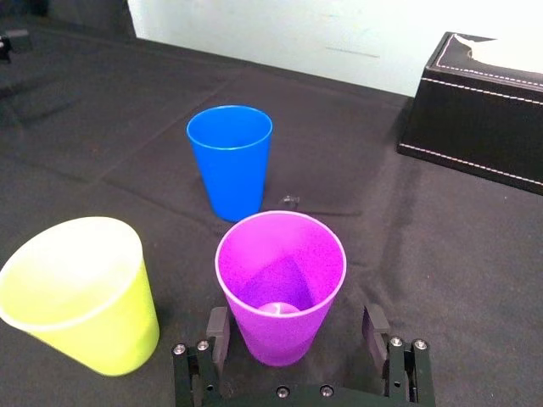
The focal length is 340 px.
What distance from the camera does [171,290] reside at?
243 mm

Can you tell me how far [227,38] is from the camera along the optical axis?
851mm

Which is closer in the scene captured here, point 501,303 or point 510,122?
point 501,303

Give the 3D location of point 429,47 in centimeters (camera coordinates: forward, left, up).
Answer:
(64.5, -30.2, 31.6)

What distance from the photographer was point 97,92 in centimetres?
46.7

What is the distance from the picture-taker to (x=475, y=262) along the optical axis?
265 mm

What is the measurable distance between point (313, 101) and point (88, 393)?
402mm

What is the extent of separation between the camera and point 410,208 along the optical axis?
30.9 cm

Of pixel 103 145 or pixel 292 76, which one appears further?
pixel 292 76

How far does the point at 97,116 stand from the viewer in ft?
1.38

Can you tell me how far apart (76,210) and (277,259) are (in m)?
0.21

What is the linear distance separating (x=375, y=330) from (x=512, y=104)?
253 millimetres

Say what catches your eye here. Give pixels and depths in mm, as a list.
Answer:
- blue cup (230,160): 237 mm
- yellow-green cup (81,292): 199 mm
- purple cup (280,284): 221 mm
- black leather tissue box (484,111): 303 mm

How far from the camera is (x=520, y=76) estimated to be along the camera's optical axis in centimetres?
29.4

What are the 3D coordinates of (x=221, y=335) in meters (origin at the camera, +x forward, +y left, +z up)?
(0.159, 0.025, -0.060)

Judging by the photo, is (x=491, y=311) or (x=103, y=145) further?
(x=103, y=145)

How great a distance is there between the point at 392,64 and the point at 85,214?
658mm

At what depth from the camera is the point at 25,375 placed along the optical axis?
0.20 meters
